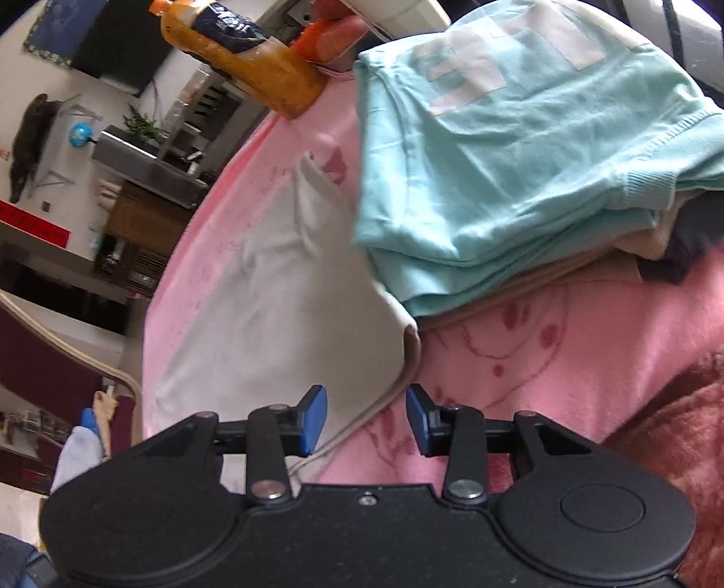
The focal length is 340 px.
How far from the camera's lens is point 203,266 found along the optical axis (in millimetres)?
460

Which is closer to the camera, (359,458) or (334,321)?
(359,458)

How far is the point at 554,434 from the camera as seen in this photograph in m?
0.075

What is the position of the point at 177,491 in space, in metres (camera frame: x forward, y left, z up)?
(0.049, 0.036, -0.034)

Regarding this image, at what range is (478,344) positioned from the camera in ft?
0.495

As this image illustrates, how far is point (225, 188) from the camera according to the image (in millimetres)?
511

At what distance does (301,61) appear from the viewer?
365mm

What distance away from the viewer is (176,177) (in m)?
1.936

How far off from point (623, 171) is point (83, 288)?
4019 millimetres

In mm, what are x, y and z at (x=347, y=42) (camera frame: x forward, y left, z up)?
(313, 25, 331)

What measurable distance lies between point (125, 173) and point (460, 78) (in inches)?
97.52

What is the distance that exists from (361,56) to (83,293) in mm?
4004

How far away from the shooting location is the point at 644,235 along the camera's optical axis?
92 millimetres

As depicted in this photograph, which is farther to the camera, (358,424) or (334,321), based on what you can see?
(334,321)

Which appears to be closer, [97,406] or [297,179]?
[297,179]

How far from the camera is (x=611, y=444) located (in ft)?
0.315

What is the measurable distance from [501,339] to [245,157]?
0.511 m
